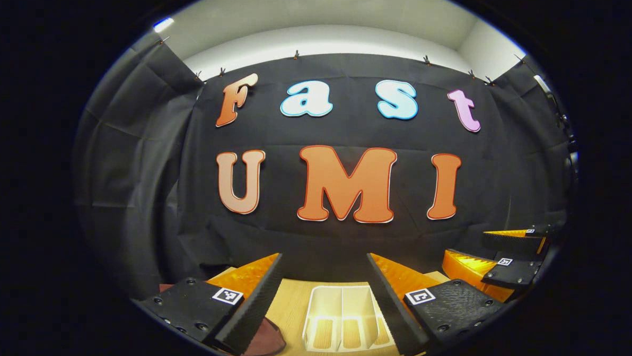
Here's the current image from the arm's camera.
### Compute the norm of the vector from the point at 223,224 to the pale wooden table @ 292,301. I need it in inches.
20.4 inches

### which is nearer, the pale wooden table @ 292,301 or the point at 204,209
the pale wooden table @ 292,301

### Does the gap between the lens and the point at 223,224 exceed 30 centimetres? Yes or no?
yes

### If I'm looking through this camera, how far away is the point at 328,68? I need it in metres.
0.663 metres

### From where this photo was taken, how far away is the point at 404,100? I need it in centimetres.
59.3 centimetres

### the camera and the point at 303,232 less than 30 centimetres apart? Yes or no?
no

